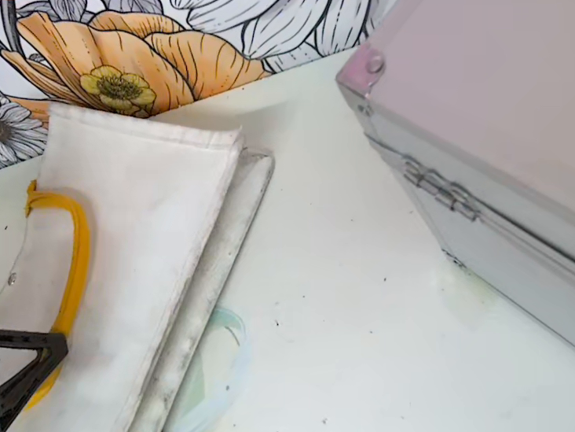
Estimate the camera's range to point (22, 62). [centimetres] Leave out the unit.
44.8
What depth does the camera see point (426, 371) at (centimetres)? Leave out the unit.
28.9
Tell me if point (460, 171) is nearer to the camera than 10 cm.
nope
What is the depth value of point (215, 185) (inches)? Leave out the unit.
15.4
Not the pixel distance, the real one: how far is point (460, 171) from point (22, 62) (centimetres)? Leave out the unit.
41.7
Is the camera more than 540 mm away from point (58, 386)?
nope
